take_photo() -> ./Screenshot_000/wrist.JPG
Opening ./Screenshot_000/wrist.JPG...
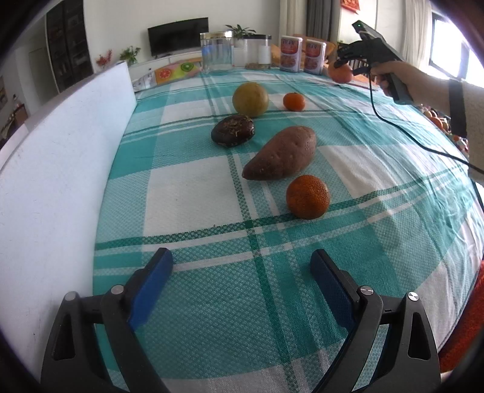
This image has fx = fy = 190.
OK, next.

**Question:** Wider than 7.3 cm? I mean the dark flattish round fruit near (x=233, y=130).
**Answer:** Nope.

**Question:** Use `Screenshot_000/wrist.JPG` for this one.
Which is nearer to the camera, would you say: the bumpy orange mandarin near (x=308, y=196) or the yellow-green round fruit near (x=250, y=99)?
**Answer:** bumpy orange mandarin

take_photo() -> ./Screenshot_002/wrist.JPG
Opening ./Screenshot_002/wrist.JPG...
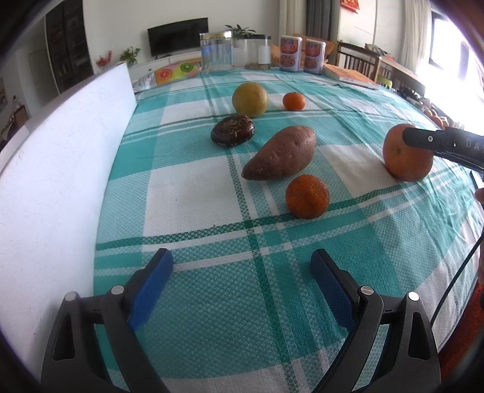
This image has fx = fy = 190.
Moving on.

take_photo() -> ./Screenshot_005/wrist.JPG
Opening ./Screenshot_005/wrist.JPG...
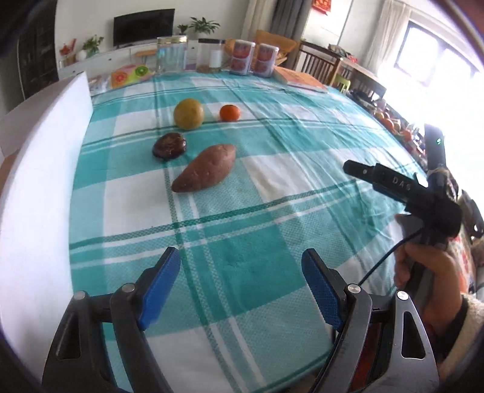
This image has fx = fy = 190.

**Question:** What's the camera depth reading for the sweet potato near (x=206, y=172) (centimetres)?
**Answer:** 18.2

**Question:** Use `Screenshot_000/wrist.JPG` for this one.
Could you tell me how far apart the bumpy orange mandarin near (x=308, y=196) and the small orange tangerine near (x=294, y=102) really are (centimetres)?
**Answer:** 19.1

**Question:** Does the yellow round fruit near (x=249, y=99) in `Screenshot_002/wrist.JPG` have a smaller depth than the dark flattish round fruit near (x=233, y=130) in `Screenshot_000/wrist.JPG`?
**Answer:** Nope.

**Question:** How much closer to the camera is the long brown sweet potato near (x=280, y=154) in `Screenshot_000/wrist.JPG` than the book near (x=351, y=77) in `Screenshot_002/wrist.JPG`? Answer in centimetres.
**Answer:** 29.1

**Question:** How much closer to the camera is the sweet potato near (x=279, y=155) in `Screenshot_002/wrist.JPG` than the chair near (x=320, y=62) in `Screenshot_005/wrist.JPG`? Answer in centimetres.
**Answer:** 149.8

